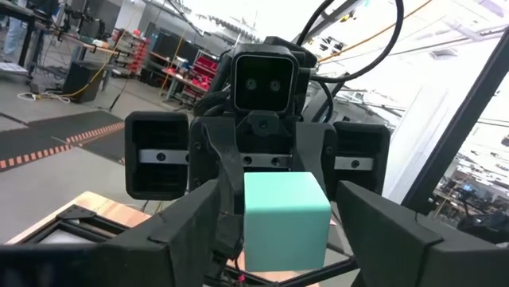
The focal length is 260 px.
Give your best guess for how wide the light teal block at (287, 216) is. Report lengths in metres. About 0.029 metres.
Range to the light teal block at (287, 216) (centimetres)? About 8.5 centimetres.
